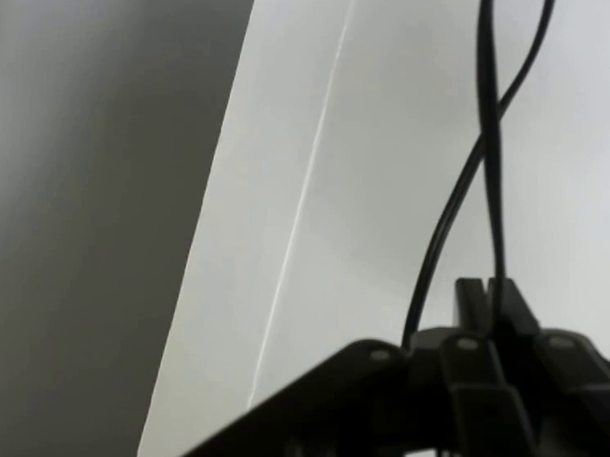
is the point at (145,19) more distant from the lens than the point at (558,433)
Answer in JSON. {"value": true}
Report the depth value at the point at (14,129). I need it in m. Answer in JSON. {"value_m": 1.46}
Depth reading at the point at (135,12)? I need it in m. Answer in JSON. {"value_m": 1.62}
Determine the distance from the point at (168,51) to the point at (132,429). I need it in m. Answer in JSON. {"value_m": 0.94}
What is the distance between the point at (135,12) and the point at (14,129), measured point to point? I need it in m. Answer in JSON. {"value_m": 0.43}
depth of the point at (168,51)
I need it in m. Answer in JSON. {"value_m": 1.59}
